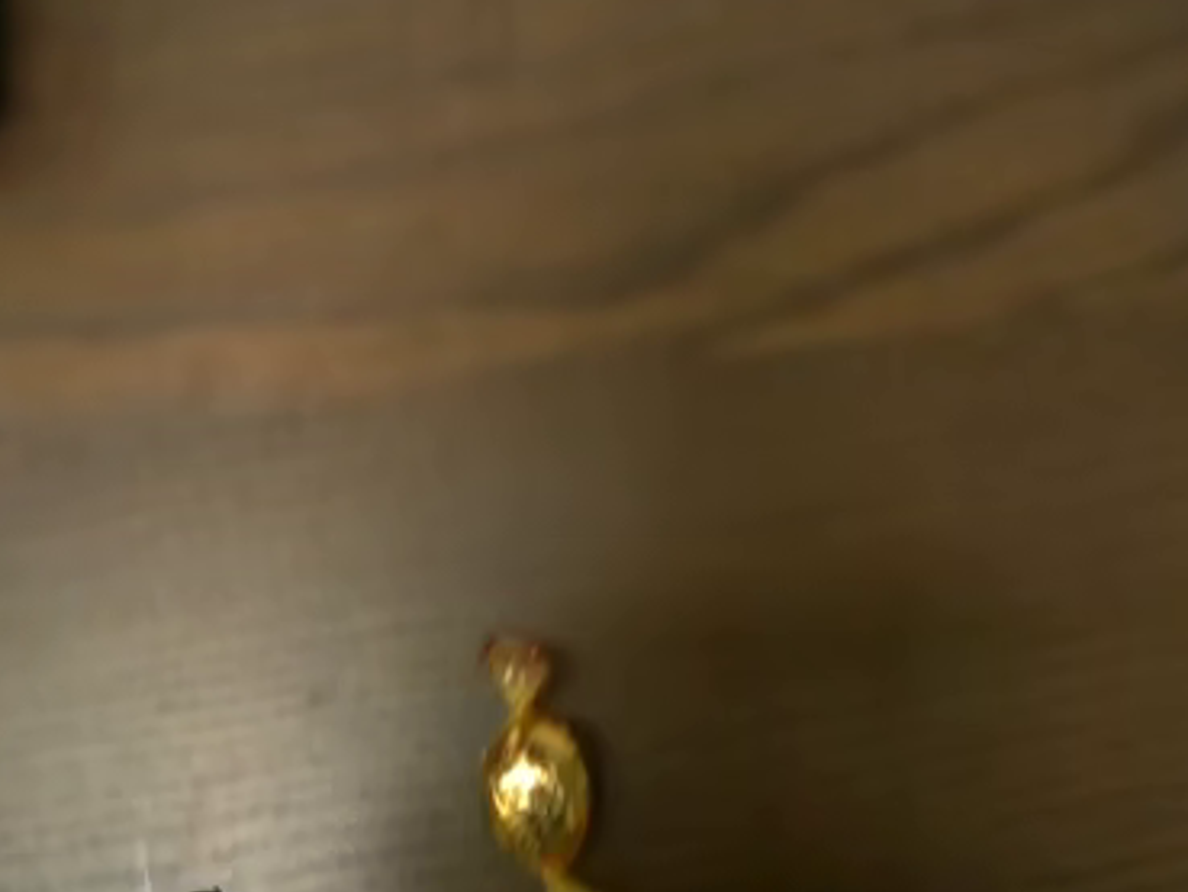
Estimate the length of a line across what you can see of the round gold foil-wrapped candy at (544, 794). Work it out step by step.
Actual size ≈ 1.9 cm
Endpoints: (489, 809), (592, 782)
Apparent size = sqrt((592 - 489)^2 + (809 - 782)^2) = 106 px
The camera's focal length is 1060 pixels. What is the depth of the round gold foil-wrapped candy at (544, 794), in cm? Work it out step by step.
Depth = focal length * actual size / apparent size = 1060 * 1.9 / 106 = 19.0 cm
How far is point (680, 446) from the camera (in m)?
0.209
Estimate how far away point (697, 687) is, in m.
0.202
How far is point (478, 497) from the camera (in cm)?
20.5
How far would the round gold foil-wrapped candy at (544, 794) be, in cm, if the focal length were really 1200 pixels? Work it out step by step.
Depth = focal length * actual size / apparent size = 1200 * 1.9 / 106 = 21.5 cm
